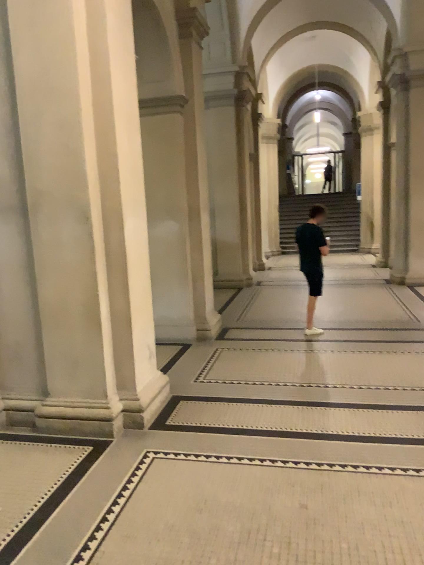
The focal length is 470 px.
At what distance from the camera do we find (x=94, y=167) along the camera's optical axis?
365 cm

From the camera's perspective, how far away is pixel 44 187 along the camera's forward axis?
3.67m

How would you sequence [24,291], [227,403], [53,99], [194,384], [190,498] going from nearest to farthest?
[190,498]
[53,99]
[24,291]
[227,403]
[194,384]

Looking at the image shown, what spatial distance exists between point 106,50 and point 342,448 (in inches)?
137

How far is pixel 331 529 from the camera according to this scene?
262 centimetres

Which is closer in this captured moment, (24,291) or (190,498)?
(190,498)

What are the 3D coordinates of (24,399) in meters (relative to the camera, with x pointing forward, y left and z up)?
(4.07, 1.63, -1.02)

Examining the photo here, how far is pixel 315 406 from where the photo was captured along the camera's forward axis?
4180 millimetres

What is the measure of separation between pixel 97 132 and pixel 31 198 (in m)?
0.73

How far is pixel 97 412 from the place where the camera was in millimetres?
3873

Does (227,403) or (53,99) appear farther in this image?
(227,403)

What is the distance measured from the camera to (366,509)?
9.10 ft

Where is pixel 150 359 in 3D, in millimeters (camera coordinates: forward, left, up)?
(4285, 569, -717)

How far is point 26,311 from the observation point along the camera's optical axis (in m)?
4.03

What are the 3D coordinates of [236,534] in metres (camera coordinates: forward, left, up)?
(2.63, -0.13, -1.41)

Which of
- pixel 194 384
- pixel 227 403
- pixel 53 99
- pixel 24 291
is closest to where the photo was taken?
pixel 53 99

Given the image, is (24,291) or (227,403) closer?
(24,291)

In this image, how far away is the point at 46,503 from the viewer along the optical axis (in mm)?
2979

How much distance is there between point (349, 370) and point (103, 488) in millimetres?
2831

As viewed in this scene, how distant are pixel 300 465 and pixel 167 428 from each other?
1.19 metres

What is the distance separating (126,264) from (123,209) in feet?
1.46

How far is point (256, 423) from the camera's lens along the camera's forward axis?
3.94 metres

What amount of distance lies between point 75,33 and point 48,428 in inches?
122
